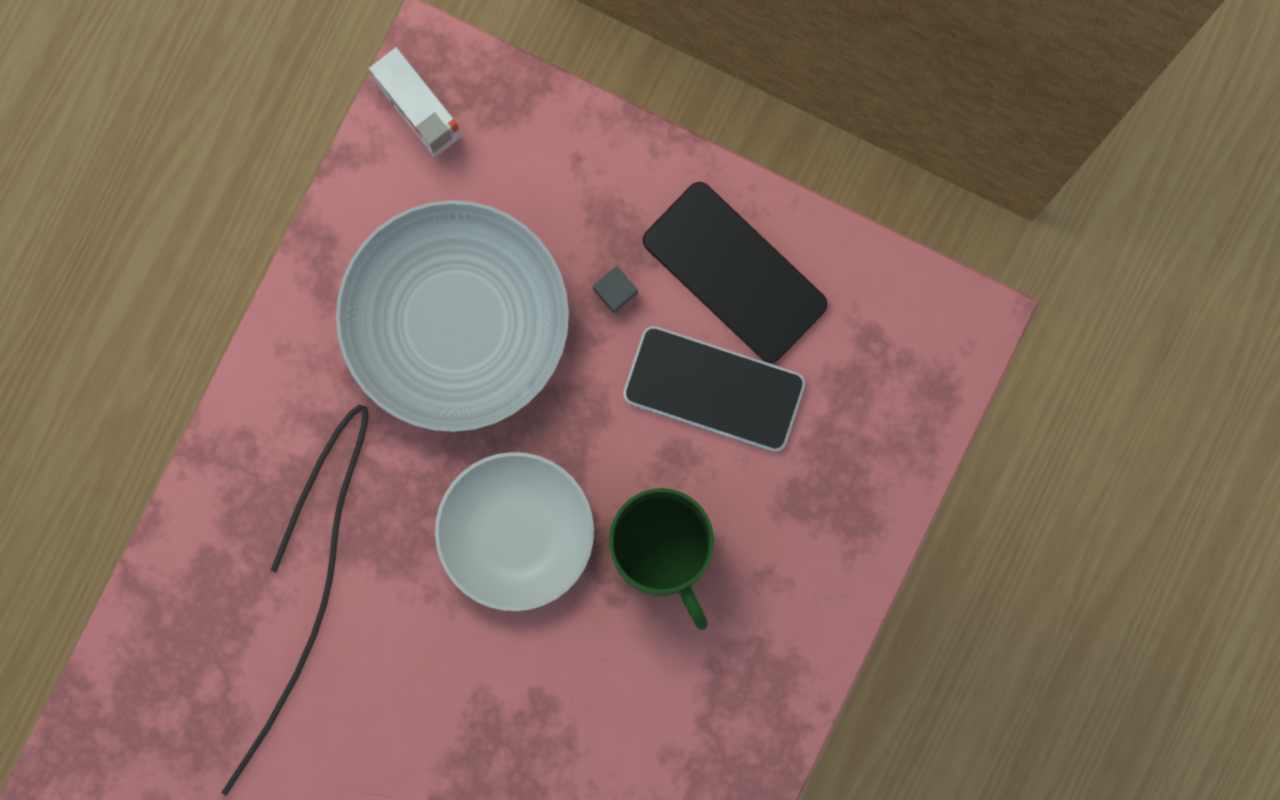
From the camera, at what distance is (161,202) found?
331.2cm

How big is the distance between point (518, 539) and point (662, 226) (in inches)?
11.32

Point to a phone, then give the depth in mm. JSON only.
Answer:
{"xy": [735, 272], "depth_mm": 2431}

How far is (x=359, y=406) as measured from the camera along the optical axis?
2.42 metres

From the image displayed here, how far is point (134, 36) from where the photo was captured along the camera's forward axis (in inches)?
131.08

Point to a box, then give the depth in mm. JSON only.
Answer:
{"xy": [415, 102], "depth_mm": 2389}

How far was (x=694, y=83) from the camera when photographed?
332.3 cm

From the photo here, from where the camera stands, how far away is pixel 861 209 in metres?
3.31

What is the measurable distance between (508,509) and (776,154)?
3.306 feet

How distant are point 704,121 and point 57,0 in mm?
754

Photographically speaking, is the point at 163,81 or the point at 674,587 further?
the point at 163,81

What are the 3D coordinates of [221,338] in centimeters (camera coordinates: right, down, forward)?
(-47.4, -7.0, 329.7)

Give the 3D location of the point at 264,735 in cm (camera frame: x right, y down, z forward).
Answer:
(-30.9, 27.7, 239.9)

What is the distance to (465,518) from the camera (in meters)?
2.41

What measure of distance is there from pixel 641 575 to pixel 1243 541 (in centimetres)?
109.7

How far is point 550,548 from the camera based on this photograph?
7.919 feet

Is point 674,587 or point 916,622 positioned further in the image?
point 916,622

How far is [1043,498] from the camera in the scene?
3.28m
